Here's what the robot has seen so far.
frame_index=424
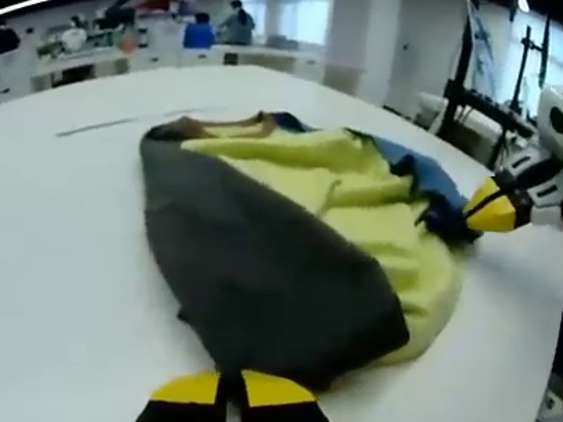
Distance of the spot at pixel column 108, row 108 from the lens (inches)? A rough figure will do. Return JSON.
{"answer_in": 18}
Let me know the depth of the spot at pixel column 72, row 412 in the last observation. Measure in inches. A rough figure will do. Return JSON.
{"answer_in": 3}
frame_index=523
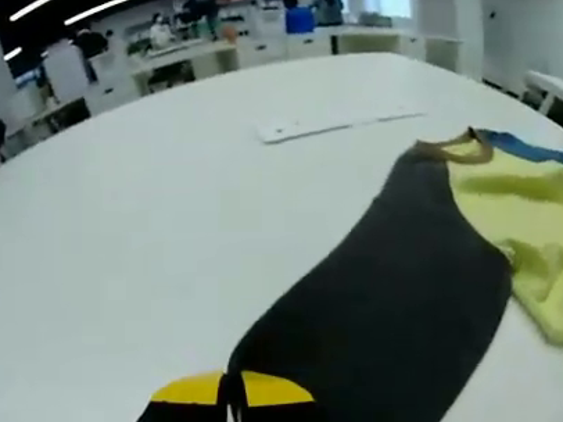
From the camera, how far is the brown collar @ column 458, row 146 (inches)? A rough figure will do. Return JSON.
{"answer_in": 13}
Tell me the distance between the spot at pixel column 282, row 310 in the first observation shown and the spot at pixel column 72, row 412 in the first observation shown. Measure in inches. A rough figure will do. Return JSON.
{"answer_in": 5}
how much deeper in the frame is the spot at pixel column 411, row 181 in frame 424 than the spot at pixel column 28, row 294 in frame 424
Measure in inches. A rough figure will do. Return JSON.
{"answer_in": 6}
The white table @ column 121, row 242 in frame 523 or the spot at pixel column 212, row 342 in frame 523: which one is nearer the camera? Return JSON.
{"answer": "spot at pixel column 212, row 342 in frame 523"}
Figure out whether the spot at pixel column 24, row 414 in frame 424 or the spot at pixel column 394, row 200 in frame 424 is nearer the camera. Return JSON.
{"answer": "spot at pixel column 24, row 414 in frame 424"}
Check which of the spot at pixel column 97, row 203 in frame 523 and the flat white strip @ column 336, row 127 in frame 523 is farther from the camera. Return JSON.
{"answer": "flat white strip @ column 336, row 127 in frame 523"}
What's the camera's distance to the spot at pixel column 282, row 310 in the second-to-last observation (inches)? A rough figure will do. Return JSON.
{"answer_in": 5}
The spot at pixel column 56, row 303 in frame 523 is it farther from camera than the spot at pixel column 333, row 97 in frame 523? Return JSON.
{"answer": false}
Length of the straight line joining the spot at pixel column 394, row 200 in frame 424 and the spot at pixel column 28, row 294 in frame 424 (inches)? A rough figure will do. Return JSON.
{"answer_in": 12}
